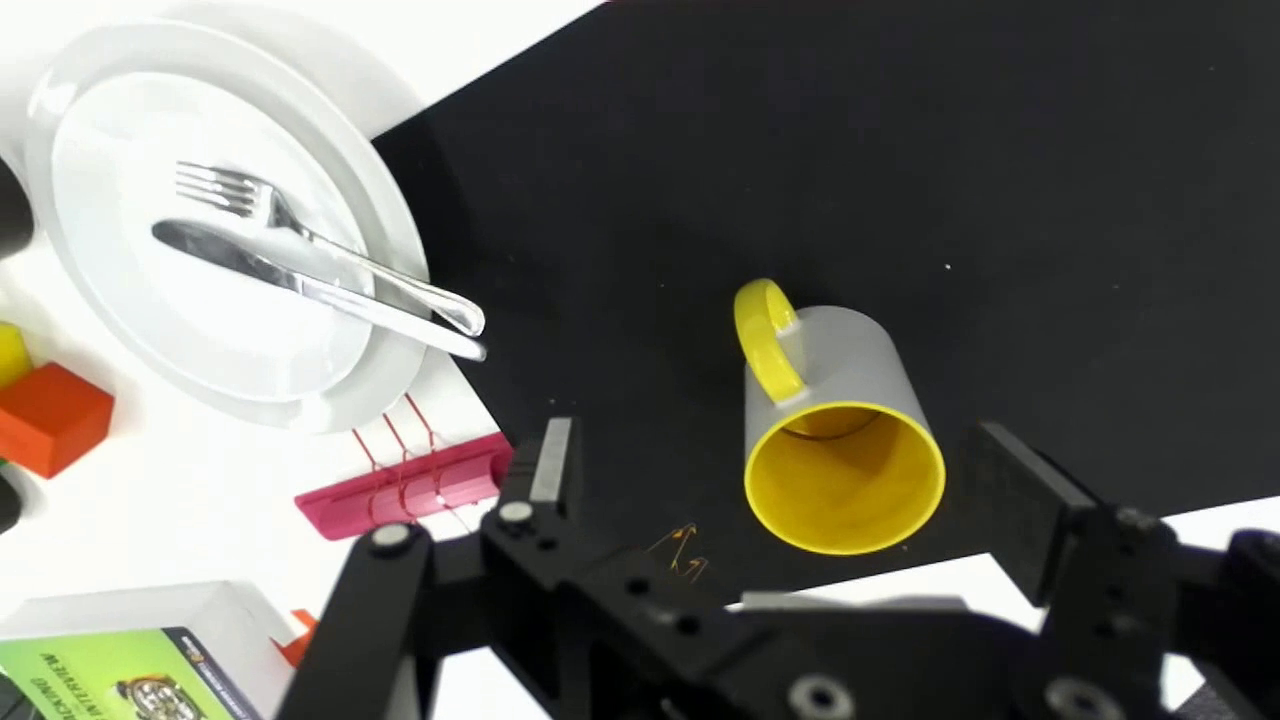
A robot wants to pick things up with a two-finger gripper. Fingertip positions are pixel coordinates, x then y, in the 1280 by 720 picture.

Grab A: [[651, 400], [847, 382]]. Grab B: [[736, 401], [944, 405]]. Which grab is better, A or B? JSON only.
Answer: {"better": "B", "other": "finger_hits_object"}

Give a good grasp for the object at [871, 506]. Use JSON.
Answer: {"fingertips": [[736, 424], [943, 413]]}

